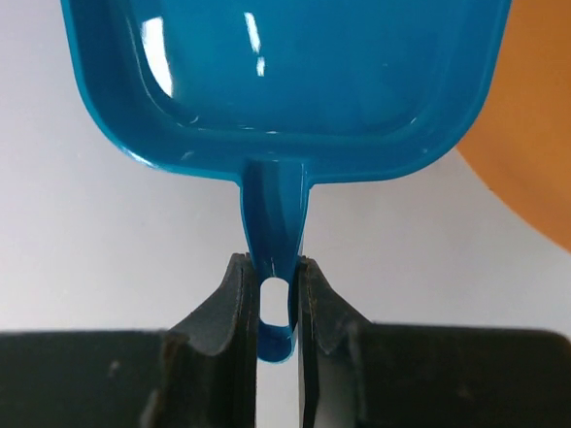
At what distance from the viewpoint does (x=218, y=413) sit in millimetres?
57

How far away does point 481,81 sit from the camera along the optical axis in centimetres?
9.9

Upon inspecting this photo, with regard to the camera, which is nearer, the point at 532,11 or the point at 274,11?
the point at 274,11

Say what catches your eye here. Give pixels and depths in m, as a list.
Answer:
- blue dustpan (287, 65): 0.117 m

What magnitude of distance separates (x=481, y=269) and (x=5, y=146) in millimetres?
338

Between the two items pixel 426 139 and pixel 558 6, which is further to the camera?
pixel 558 6

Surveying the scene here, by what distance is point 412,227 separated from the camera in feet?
0.838

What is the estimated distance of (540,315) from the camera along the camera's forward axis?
35.3 cm

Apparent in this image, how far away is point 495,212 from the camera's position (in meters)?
0.280

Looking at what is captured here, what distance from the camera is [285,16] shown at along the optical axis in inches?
4.42

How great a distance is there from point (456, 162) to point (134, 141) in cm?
20.8

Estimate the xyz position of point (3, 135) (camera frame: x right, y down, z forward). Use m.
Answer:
(-0.163, -0.046, 0.219)

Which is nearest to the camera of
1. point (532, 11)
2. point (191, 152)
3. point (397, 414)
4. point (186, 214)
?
point (397, 414)

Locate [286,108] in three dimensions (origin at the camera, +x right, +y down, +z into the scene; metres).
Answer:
(0.000, -0.034, 0.122)

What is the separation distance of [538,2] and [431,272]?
6.93 inches

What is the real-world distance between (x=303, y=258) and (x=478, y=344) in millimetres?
96

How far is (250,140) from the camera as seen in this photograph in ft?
0.399

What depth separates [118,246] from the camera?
0.842 ft
